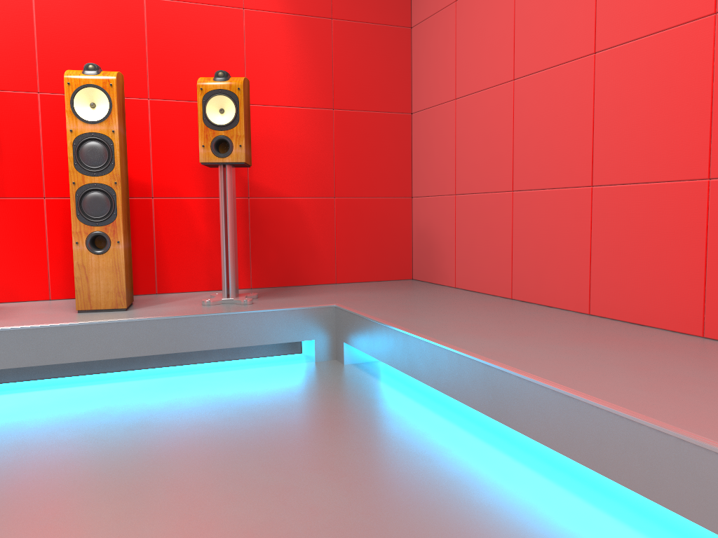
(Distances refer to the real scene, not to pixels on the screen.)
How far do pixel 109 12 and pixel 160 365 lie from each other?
1754 millimetres

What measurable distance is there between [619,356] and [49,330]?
199 centimetres

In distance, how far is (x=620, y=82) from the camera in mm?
2239

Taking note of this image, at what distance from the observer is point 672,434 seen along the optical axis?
3.75 feet

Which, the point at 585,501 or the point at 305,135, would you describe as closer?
the point at 585,501

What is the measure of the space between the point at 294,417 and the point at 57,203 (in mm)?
1803

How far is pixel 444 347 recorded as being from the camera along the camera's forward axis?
190cm

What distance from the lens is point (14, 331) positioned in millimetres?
2304

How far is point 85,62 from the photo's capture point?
3.03 metres

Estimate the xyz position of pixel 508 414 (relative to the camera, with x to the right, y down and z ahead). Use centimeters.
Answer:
(39, 38, 161)

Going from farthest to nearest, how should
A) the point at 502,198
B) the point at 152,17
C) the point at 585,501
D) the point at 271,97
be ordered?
the point at 271,97 > the point at 152,17 > the point at 502,198 > the point at 585,501

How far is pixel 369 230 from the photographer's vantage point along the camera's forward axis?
12.1 ft

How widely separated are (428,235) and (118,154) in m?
1.75

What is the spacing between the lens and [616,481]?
50.2 inches

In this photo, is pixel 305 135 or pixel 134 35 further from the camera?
pixel 305 135

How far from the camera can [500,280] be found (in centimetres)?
297

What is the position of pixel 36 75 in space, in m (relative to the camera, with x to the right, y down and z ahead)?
(-1.53, -0.92, 2.96)

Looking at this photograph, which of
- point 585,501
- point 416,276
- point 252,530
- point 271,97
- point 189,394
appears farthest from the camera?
point 416,276

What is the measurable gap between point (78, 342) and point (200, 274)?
994mm

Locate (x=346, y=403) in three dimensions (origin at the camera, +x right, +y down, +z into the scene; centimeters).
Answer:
(-5, 47, 216)

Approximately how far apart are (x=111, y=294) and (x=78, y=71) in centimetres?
95

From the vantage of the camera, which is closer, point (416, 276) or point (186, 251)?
point (186, 251)

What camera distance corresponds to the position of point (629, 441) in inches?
48.8
